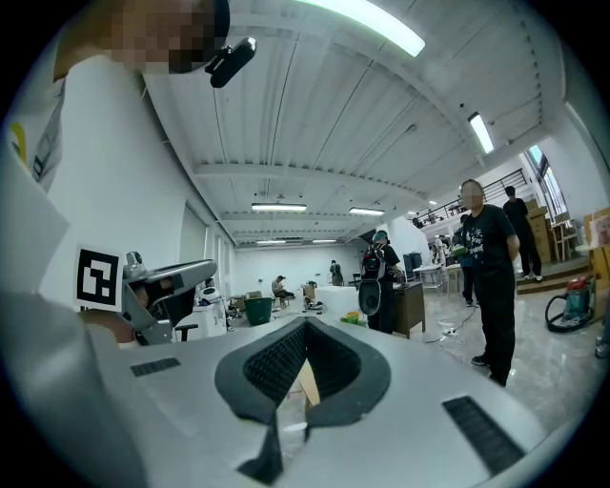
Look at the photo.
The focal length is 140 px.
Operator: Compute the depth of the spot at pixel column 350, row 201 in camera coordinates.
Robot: 3.78 meters
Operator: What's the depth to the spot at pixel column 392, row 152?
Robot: 2.00 meters
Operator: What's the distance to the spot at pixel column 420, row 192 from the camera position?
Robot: 3.34 meters
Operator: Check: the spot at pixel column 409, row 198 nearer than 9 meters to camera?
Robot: Yes
